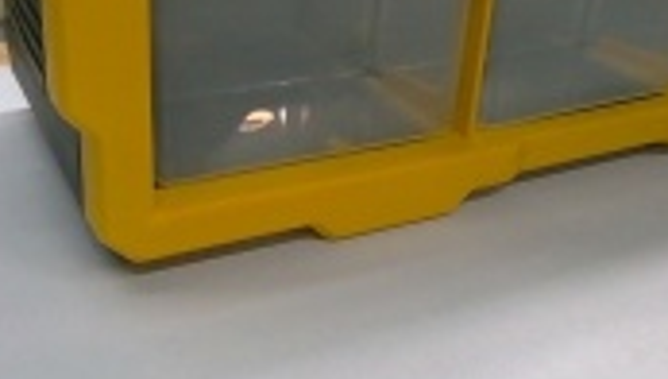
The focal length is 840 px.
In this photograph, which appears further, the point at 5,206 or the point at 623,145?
the point at 623,145

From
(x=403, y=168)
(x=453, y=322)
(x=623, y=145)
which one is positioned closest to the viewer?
(x=453, y=322)

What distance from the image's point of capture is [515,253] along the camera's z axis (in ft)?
0.944

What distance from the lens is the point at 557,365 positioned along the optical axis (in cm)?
23.8

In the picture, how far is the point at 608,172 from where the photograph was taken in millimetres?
348

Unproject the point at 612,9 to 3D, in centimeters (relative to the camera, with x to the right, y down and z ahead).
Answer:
(10.6, -6.9, 32.4)

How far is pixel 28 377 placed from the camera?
0.216 m

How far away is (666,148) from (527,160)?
0.293 ft

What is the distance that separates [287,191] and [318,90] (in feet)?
0.114

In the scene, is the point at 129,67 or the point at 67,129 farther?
the point at 67,129

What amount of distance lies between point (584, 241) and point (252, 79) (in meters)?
0.130

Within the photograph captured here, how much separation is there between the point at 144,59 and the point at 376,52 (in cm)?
8.4

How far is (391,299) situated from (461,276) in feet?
0.088

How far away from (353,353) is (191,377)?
45mm

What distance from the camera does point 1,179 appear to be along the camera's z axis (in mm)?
305

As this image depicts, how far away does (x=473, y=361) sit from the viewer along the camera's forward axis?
23.6 cm

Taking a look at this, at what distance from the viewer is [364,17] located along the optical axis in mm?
267

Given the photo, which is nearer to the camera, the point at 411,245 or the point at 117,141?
the point at 117,141

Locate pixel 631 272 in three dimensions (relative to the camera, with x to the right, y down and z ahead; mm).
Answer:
(98, 27, 284)

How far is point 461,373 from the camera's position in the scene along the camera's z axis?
0.232 metres

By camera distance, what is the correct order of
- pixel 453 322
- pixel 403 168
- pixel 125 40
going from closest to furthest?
pixel 125 40, pixel 453 322, pixel 403 168

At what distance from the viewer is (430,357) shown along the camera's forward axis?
23.7 cm

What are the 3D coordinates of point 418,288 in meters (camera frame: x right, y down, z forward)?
(0.026, 0.031, 0.267)
